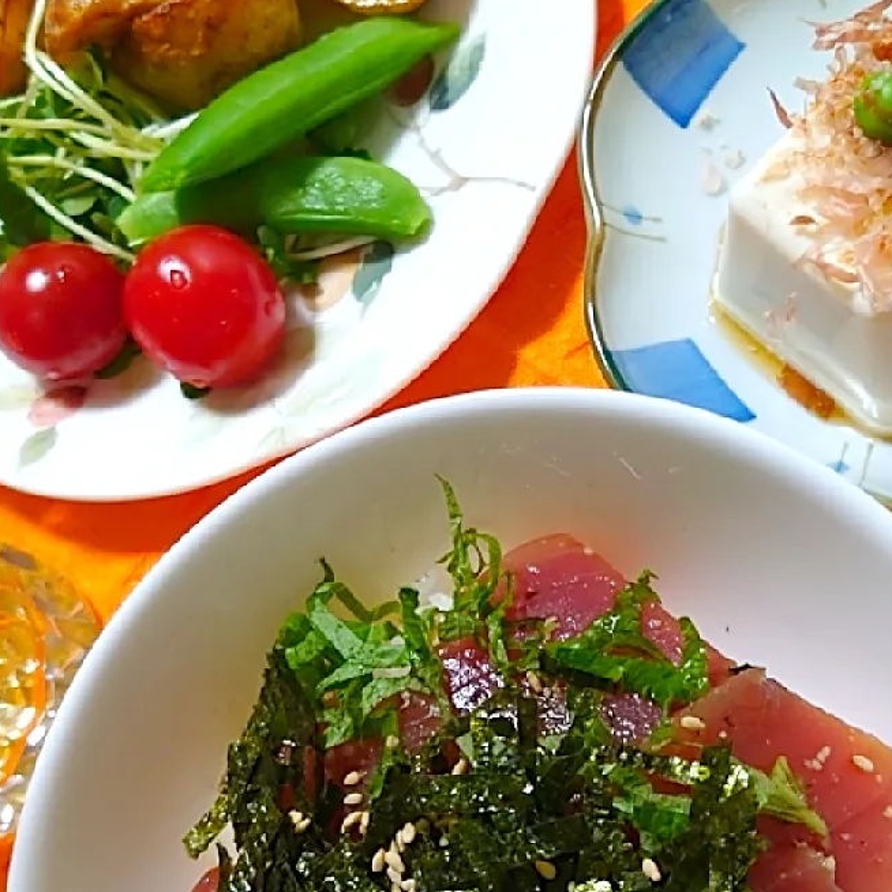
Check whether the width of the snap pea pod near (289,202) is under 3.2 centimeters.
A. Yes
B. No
A.
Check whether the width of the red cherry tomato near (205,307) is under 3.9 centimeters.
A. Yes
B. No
A.
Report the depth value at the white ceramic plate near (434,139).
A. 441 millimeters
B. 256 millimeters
A.
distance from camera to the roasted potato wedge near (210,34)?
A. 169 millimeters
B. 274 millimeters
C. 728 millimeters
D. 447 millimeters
D.
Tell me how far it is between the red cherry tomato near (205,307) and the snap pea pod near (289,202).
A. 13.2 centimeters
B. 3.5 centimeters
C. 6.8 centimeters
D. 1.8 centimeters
B.
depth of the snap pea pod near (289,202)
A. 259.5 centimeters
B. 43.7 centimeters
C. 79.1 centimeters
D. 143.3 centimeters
B.
